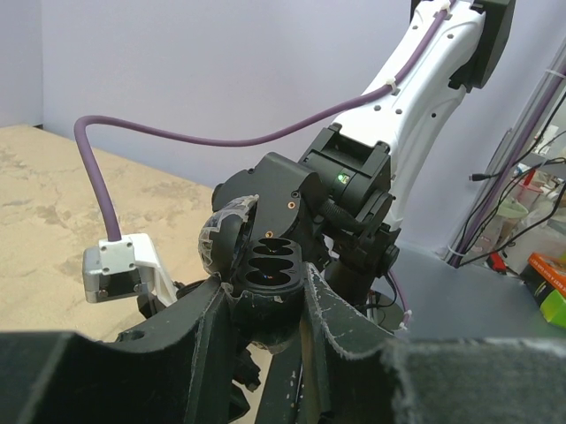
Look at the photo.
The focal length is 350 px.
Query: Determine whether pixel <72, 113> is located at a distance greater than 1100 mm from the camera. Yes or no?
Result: No
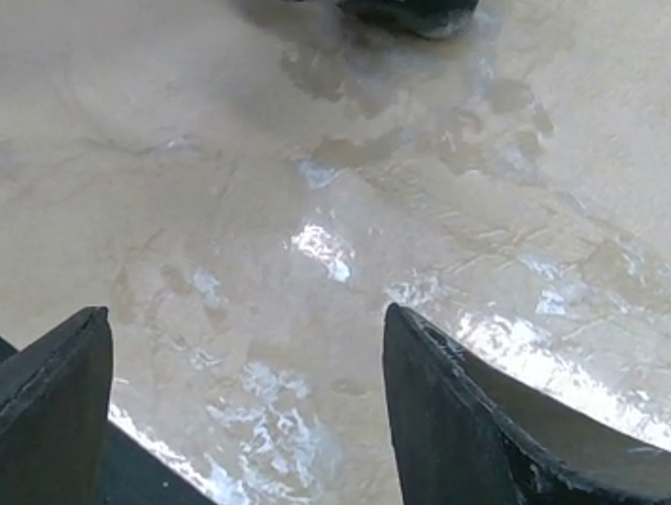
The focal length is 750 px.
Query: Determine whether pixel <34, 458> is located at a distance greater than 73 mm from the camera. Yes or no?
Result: Yes
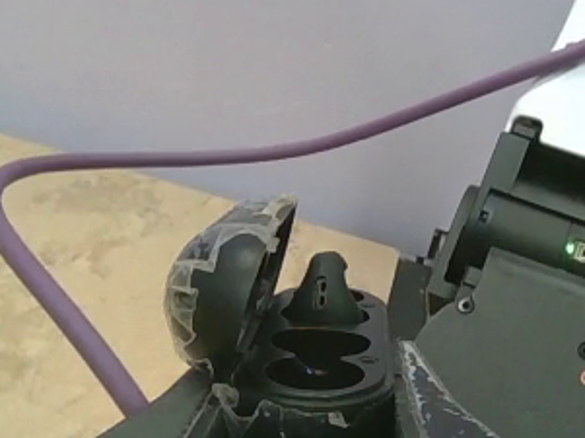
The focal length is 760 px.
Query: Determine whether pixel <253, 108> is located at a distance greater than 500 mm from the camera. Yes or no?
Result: Yes
